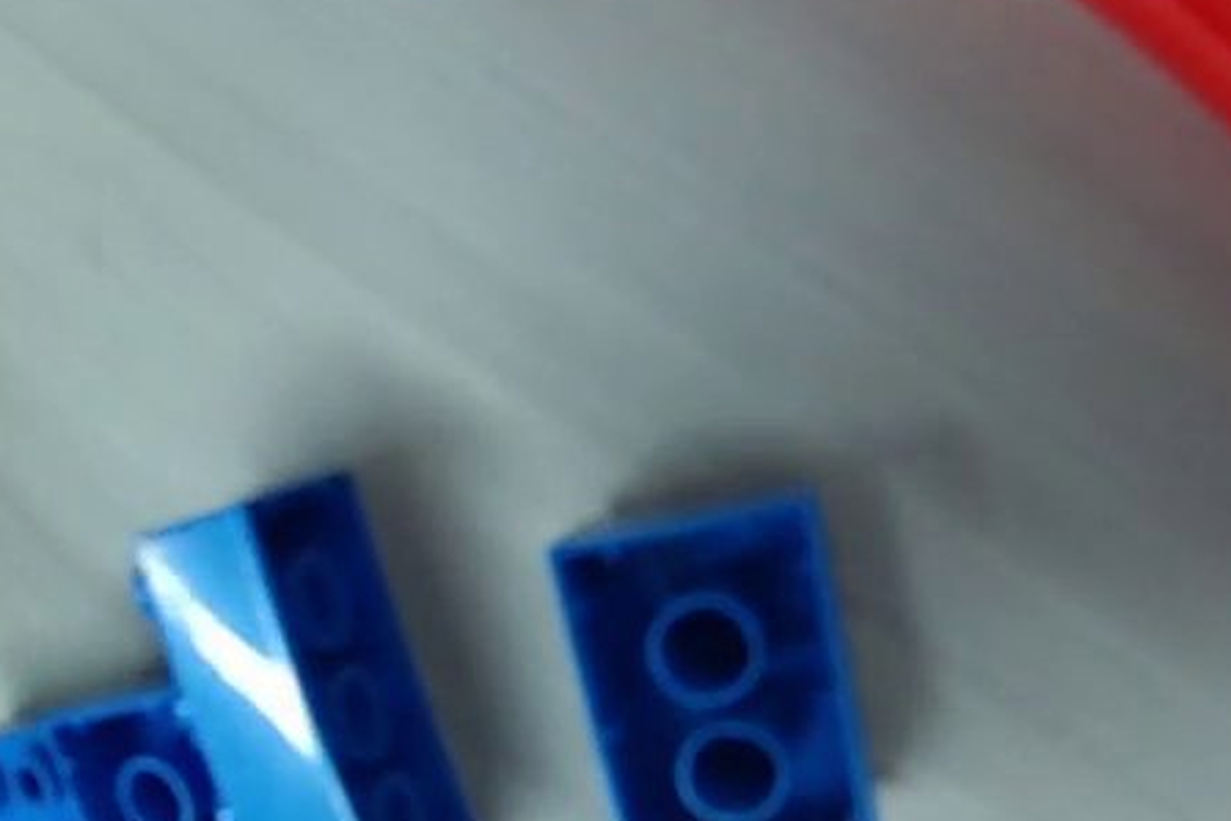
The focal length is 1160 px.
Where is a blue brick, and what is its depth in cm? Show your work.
Pixel: (706, 618)
Endpoints: (592, 728), (849, 678)
Span in the image = √((849 − 592)² + (728 − 678)²) = 262 px
Actual span ≈ 3.1 cm
Distance = focal length × actual span / span in the image = 1160 × 3.1 / 262 = 13.7 cm
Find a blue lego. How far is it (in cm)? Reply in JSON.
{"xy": [262, 593], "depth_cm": 13.0}
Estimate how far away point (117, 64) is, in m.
0.158
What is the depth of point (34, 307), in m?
0.163
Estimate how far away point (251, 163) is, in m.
0.157
